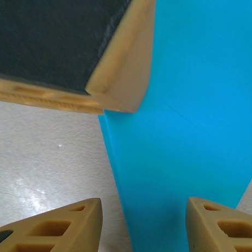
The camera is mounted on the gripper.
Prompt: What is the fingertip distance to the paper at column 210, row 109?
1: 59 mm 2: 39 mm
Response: 1

